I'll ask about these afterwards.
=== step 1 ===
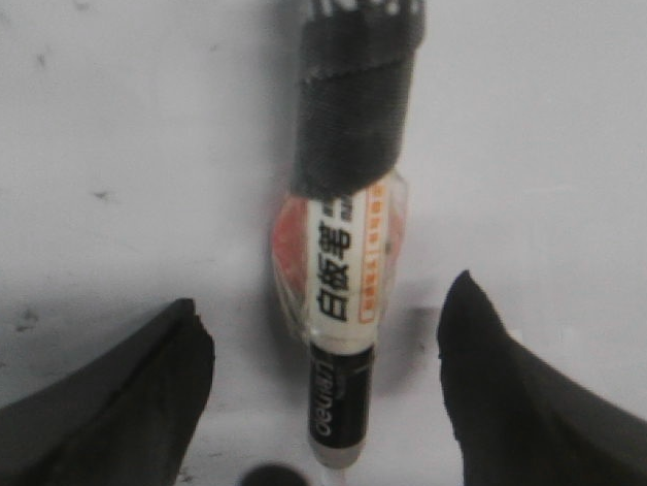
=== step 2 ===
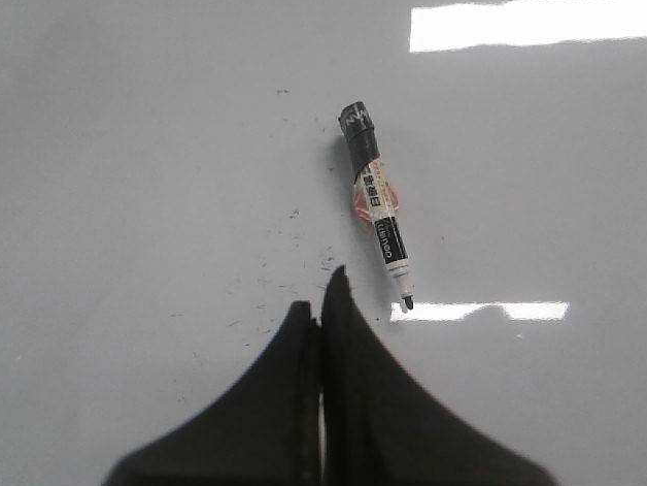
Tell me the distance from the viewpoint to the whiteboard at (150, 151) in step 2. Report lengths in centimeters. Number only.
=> 36.2
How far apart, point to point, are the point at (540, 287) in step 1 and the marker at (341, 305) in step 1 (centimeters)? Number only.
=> 6.2
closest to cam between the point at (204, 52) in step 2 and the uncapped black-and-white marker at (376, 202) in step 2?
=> uncapped black-and-white marker at (376, 202) in step 2
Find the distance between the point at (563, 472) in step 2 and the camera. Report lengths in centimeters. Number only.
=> 30.6
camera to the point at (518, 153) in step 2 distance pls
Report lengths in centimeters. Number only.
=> 34.4
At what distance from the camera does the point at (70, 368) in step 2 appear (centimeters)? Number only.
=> 33.8
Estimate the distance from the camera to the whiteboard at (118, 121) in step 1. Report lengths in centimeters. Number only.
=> 10.7
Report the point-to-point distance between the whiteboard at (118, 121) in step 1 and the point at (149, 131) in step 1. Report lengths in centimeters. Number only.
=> 0.6
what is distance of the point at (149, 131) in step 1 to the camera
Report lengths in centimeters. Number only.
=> 10.8
